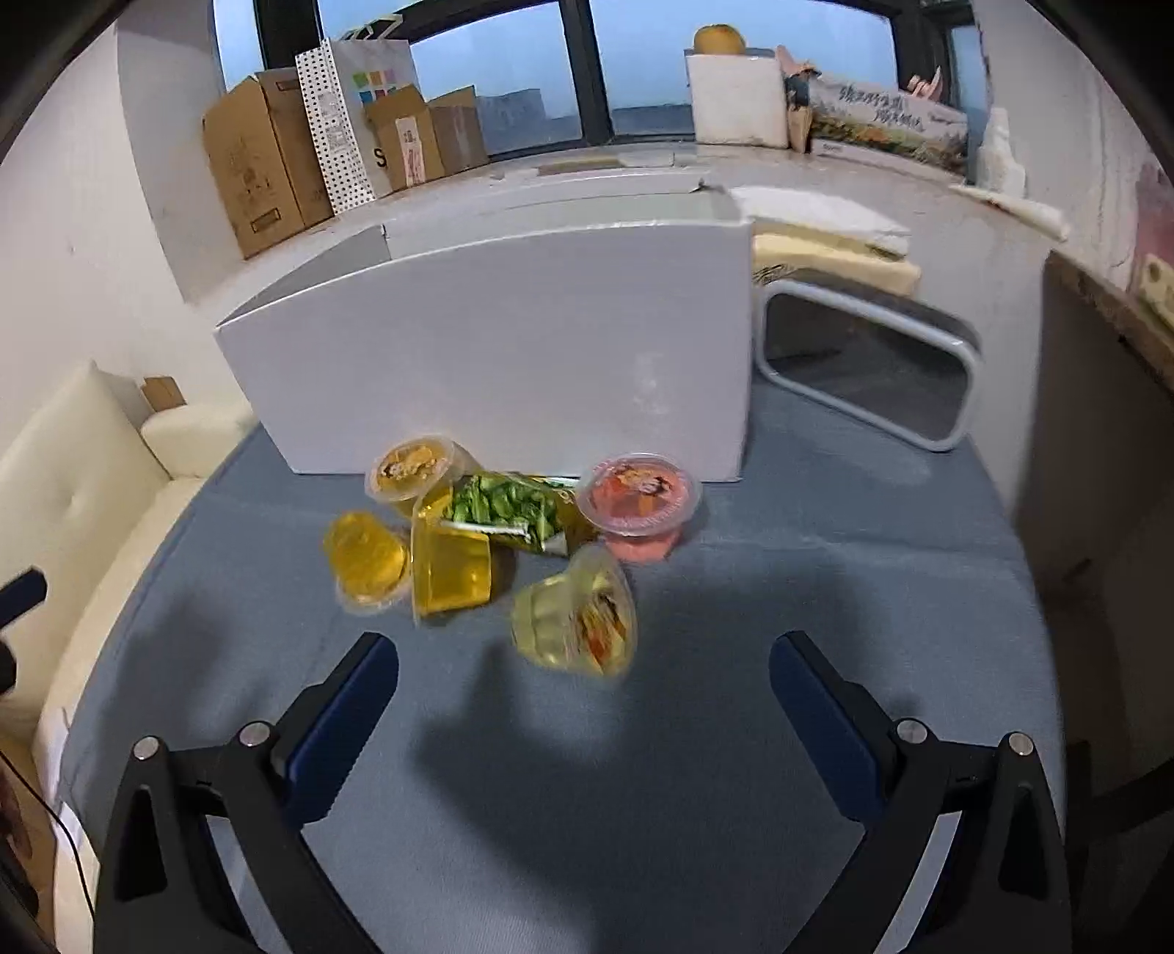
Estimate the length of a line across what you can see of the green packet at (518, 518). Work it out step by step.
True size ≈ 2.8 cm
Edge pixels: (516, 547), (523, 476)
Size in pixels = √((523 − 516)² + (547 − 476)²) = 71 px
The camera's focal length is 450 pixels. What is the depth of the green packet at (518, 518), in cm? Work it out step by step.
Depth = focal length × true size / size in pixels = 450 × 2.8 / 71 = 17.7 cm
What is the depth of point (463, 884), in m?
0.10
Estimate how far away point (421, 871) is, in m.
0.11
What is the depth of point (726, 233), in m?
0.12
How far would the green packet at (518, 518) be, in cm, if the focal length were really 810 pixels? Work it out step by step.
Depth = focal length × true size / size in pixels = 810 × 2.8 / 71 = 31.9 cm
